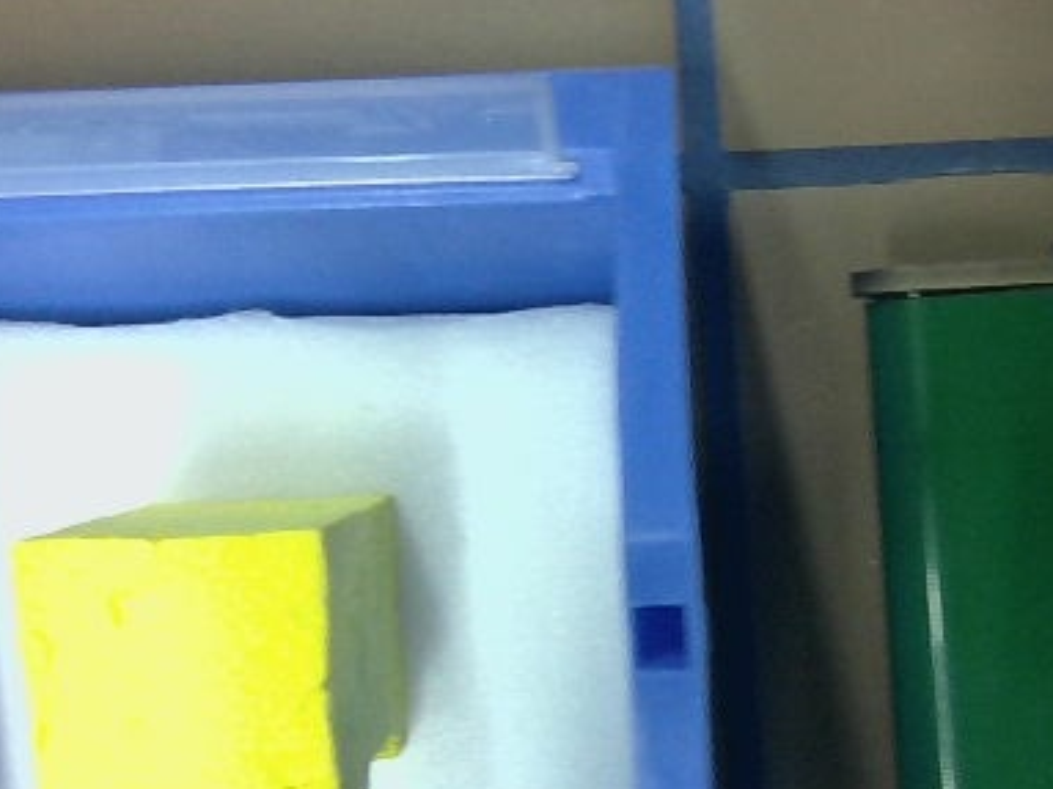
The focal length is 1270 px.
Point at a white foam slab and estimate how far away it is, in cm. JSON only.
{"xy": [479, 421], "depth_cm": 30.1}
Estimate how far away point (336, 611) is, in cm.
24.8
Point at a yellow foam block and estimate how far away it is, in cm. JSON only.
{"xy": [210, 644], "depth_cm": 24.0}
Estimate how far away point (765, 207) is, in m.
0.33
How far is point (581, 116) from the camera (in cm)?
27.4
